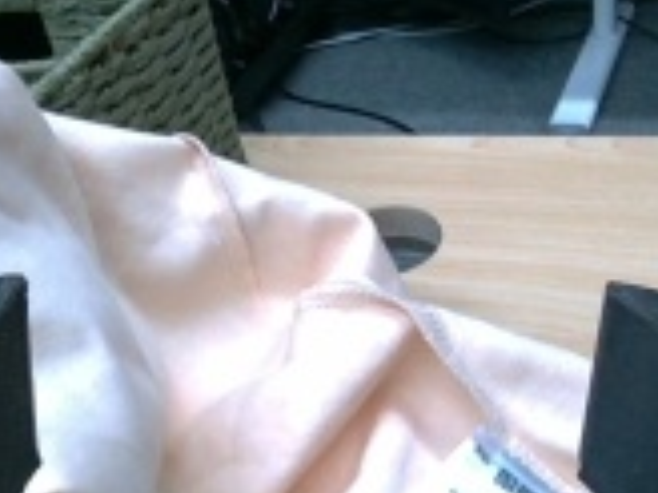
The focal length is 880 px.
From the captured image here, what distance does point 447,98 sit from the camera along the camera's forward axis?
68.02 inches

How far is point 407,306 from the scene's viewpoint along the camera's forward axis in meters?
0.222

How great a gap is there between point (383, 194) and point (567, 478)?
21.8 centimetres

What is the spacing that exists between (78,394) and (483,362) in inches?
4.06

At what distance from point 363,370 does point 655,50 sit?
64.94 inches

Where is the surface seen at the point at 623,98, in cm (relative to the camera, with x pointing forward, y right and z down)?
(159.8, 50.8, -25.8)

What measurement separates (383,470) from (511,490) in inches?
1.21

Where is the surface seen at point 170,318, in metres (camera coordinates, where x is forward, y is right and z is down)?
(0.276, -0.051, 0.023)

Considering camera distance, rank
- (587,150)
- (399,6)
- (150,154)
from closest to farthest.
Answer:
(150,154)
(587,150)
(399,6)

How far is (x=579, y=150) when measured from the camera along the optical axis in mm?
412

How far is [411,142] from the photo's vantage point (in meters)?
0.445

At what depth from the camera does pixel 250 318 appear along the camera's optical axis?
288 mm

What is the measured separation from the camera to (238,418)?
0.231 m

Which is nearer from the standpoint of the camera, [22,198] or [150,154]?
[22,198]

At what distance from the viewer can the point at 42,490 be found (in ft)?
0.461

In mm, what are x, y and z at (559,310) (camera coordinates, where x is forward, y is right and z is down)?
(333, 84, 24)

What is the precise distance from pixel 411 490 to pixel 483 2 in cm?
162.3

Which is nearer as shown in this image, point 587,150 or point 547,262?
point 547,262

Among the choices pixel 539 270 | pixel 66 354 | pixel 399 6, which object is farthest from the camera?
pixel 399 6

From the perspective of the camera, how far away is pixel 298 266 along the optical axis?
294 millimetres

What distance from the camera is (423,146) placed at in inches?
17.35

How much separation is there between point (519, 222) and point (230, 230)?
148 millimetres

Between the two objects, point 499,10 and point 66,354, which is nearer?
point 66,354
